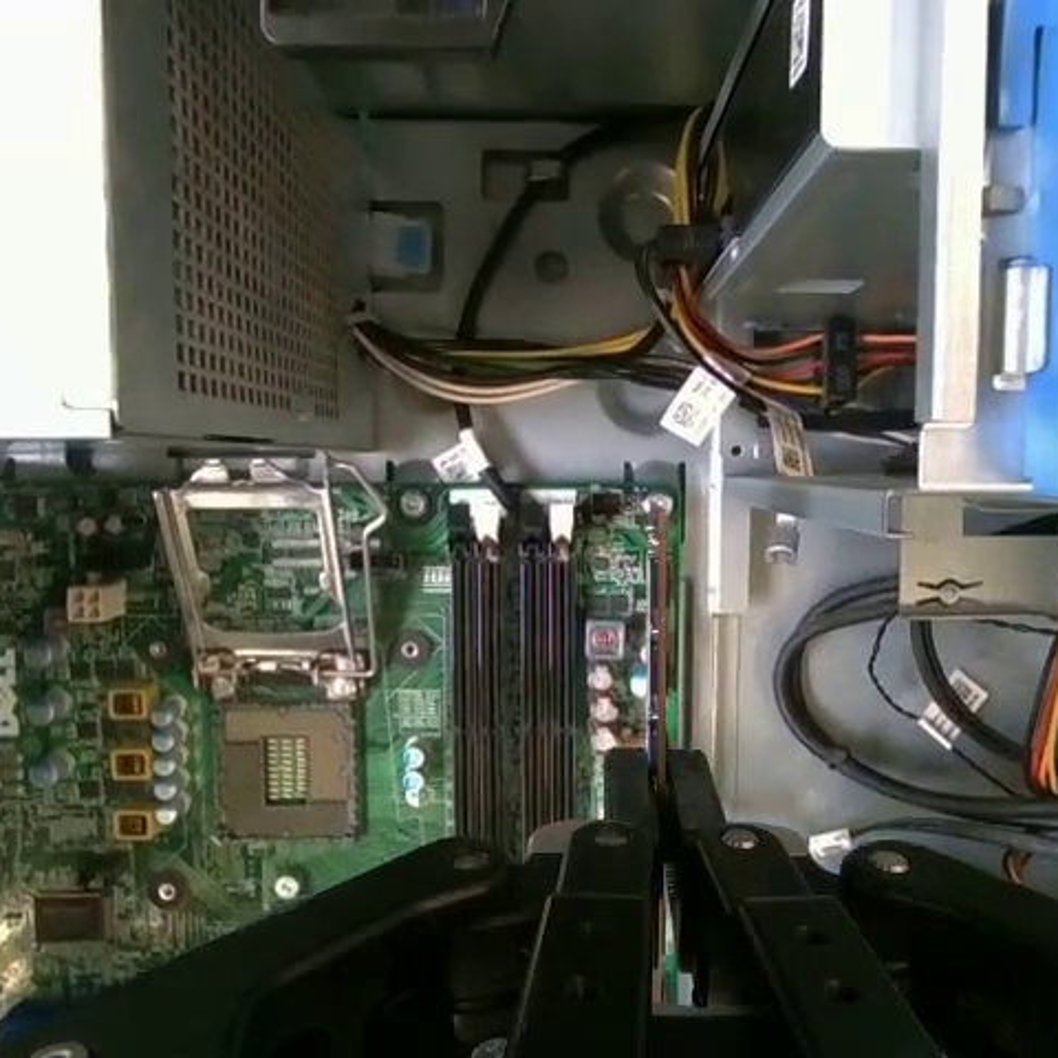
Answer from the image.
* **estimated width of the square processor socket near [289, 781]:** 40 mm
